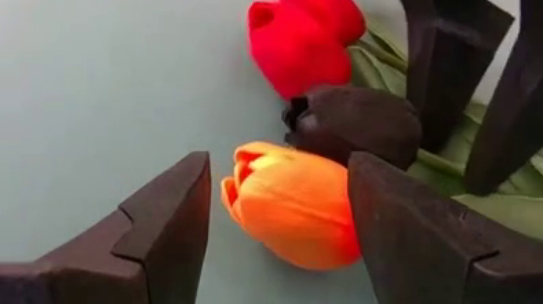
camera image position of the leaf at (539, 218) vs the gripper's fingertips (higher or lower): lower
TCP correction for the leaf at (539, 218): right: 0.103 m, down: 0.046 m
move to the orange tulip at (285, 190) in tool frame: right: 0.001 m, down: 0.007 m, forward: 0.005 m
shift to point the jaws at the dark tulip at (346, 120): right: 0.022 m, up: 0.000 m
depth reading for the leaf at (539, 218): 0.169 m
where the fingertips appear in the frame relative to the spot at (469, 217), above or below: above
